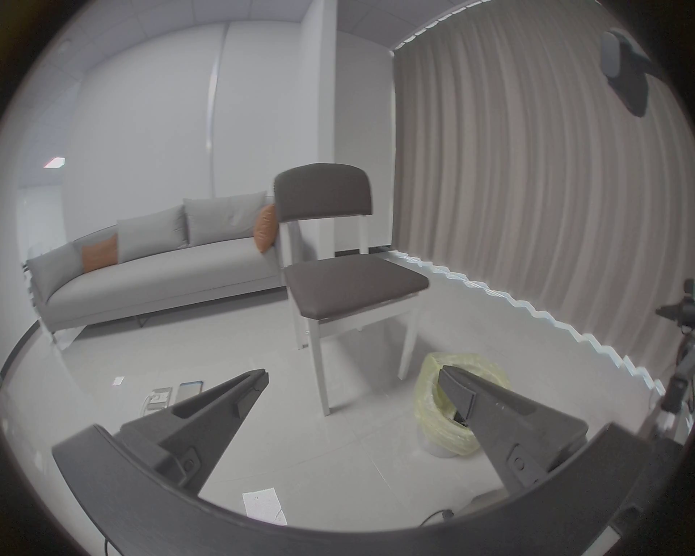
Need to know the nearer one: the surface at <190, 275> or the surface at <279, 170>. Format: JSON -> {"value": "surface at <190, 275>"}
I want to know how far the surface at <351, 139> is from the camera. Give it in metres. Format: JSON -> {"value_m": 1.79}
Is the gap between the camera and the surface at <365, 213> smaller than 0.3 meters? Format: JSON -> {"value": false}
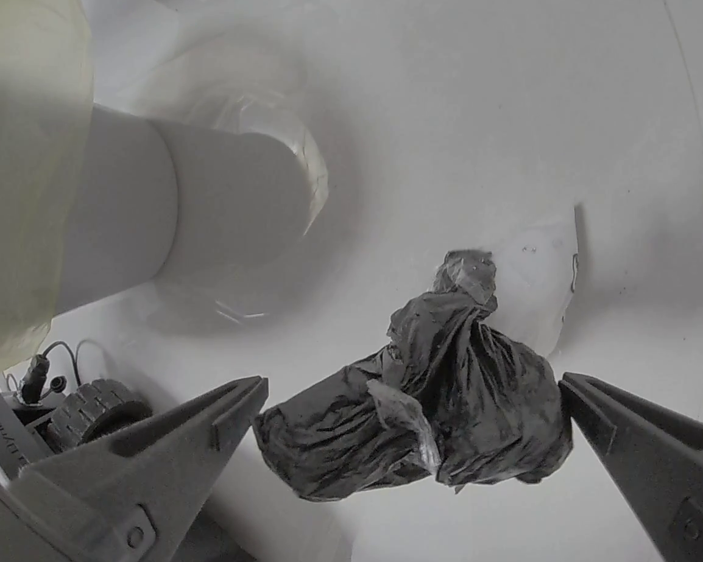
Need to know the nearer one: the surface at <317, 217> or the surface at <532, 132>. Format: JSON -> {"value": "surface at <532, 132>"}
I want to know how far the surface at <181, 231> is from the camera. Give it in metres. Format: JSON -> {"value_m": 0.29}
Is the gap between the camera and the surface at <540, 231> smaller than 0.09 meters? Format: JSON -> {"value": false}
